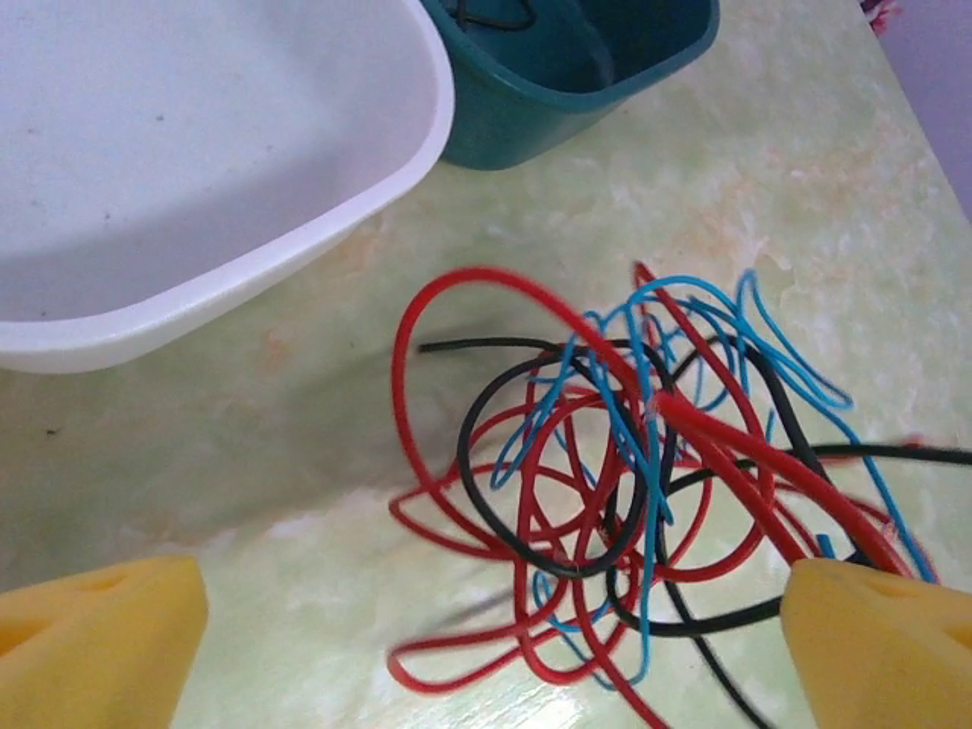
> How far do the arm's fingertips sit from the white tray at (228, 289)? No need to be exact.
Something like 0.08 metres.
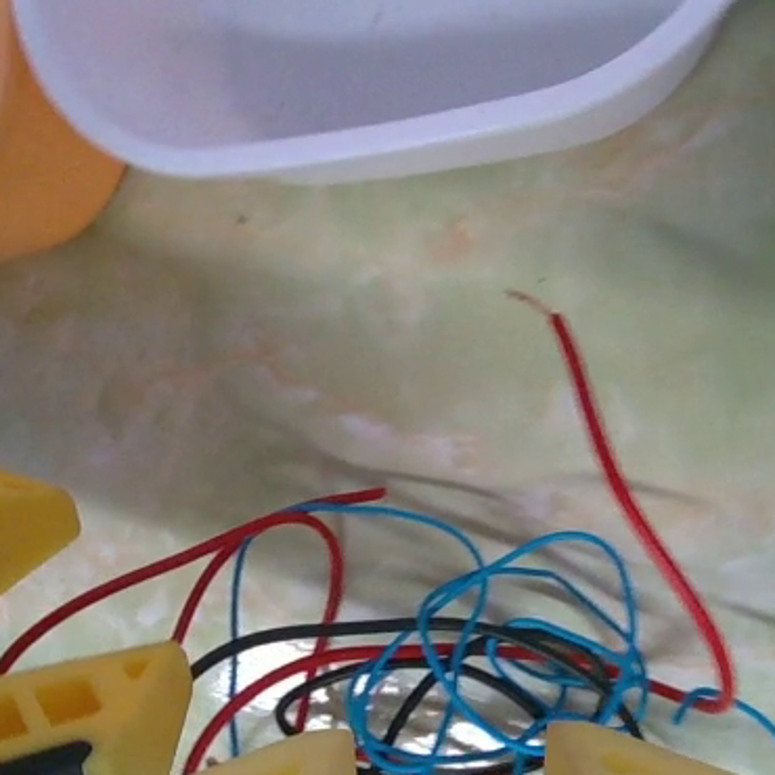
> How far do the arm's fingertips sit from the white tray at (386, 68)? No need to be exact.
Something like 0.19 metres.
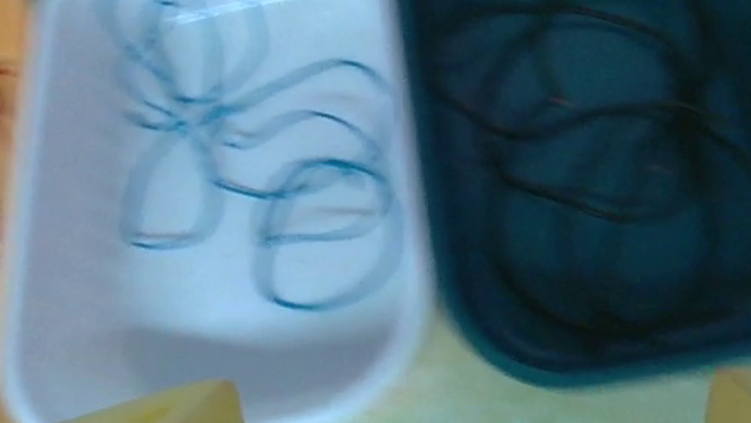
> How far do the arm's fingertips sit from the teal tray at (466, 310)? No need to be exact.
Something like 0.15 metres.
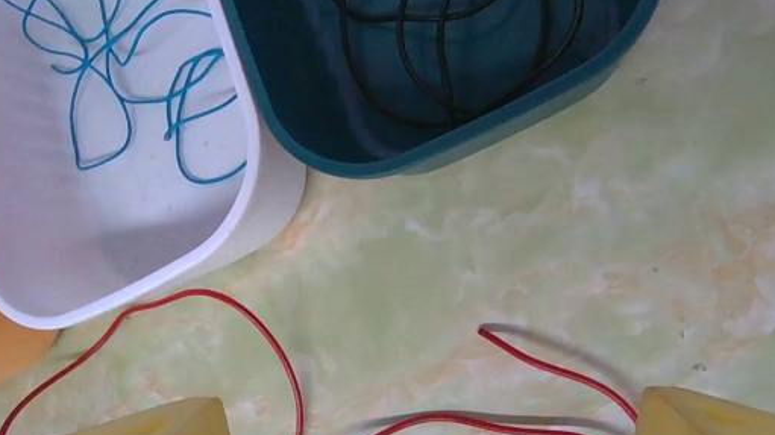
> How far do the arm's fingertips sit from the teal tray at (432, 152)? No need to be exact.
Something like 0.13 metres.
